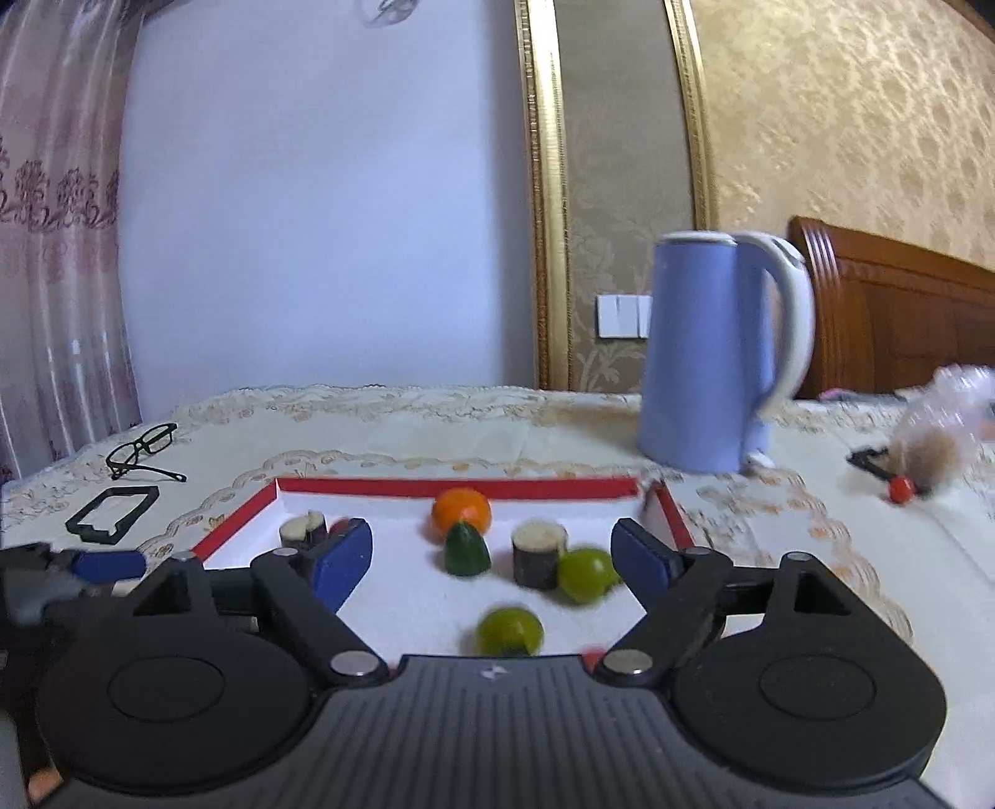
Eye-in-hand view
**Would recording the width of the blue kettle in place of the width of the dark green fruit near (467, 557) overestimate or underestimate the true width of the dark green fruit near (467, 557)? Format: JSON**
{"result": "overestimate"}

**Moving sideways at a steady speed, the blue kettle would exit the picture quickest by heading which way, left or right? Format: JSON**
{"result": "right"}

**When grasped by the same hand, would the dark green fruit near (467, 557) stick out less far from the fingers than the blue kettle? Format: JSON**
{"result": "yes"}

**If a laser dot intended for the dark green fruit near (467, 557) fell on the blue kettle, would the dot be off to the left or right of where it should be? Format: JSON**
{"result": "right"}

